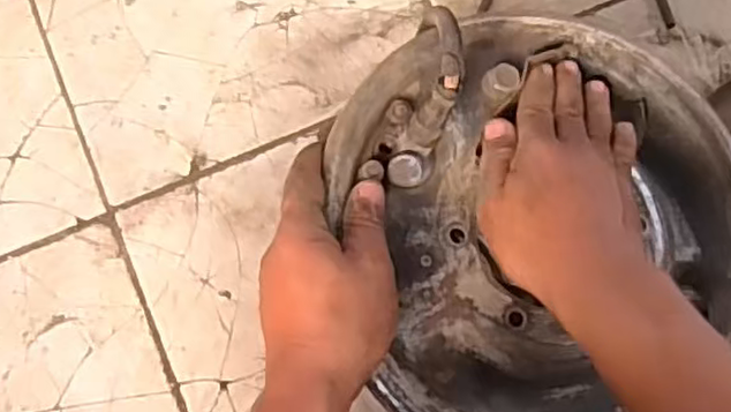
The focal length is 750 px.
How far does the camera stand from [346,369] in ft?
1.167

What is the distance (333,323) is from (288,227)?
0.061 m

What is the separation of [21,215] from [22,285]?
73 mm

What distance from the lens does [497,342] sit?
0.427m

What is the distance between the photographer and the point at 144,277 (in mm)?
742

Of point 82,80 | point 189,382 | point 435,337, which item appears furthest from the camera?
point 82,80

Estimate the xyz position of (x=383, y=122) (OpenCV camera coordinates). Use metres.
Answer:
(0.010, -0.049, 0.437)

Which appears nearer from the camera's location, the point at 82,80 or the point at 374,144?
the point at 374,144

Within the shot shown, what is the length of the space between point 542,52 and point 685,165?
0.380 feet

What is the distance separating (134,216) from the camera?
75.9cm

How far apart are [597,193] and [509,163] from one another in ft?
0.166

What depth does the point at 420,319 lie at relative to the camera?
0.420 m

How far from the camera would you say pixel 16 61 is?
807 mm

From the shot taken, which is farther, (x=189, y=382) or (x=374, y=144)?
(x=189, y=382)

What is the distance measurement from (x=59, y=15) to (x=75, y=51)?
0.165ft

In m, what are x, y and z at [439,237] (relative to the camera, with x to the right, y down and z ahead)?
(0.043, 0.017, 0.431)

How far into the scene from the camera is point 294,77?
2.667 ft

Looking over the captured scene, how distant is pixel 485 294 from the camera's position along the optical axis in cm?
42.8

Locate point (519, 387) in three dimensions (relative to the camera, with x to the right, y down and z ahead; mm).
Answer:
(90, 105, 443)

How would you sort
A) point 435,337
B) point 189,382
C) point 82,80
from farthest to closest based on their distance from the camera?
point 82,80
point 189,382
point 435,337

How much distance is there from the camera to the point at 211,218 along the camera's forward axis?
2.498 ft

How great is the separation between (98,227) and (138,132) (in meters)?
0.108
